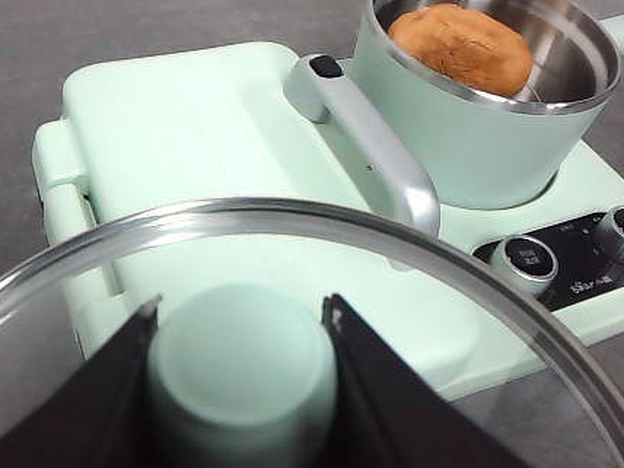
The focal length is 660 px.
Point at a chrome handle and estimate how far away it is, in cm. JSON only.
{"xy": [369, 140], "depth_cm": 34.9}
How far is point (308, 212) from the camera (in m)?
0.183
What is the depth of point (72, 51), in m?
0.576
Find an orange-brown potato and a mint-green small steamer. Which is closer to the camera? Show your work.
Orange-brown potato: pixel (464, 48), depth: about 40.5 cm
Mint-green small steamer: pixel (478, 104), depth: about 36.1 cm
Compare the depths: 36.1 < 40.5
Closer to the camera: mint-green small steamer
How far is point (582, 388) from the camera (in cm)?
14.4
